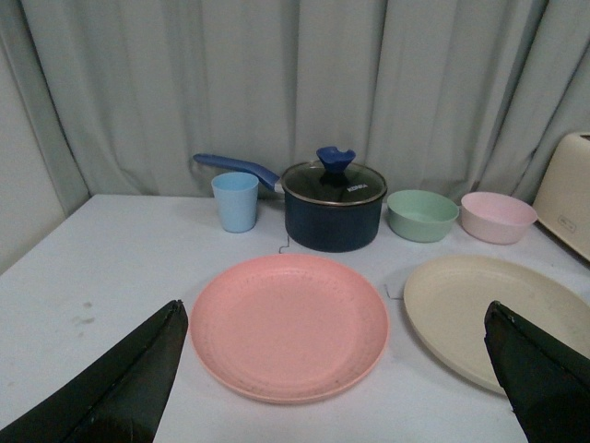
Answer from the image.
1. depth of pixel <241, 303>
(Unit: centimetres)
47.7 centimeters
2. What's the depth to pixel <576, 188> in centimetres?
57.4 centimeters
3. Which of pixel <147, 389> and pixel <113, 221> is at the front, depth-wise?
Pixel <147, 389>
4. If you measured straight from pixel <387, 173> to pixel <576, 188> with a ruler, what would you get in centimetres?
29.3 centimeters
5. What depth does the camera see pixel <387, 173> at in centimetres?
66.8 centimeters
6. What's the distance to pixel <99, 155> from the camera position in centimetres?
66.9 centimeters
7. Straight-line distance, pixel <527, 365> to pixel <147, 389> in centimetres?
8.5 centimeters
